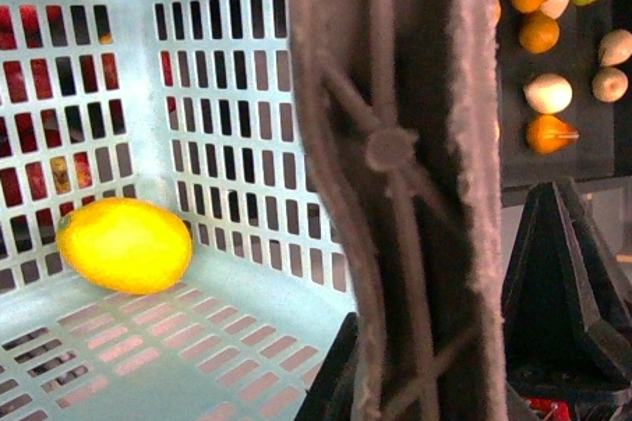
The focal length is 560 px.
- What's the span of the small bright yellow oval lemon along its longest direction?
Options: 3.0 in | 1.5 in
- 3.0 in
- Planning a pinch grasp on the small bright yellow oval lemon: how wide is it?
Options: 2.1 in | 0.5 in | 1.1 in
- 2.1 in
